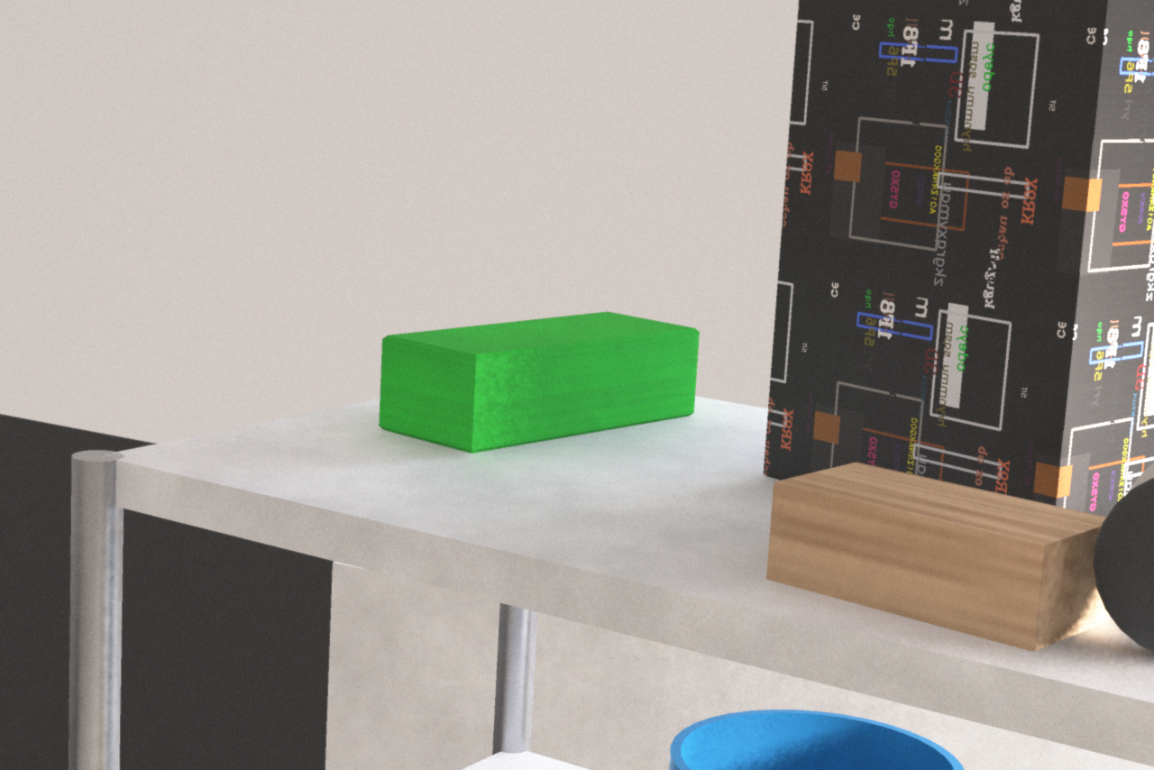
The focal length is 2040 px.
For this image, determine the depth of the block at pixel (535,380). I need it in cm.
I'd estimate 64.6 centimetres.
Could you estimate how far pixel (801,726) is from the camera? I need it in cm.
About 61.7 centimetres.
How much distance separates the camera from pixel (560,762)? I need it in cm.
Somewhere near 80.1 centimetres.
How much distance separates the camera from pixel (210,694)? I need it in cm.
About 423.2 centimetres.
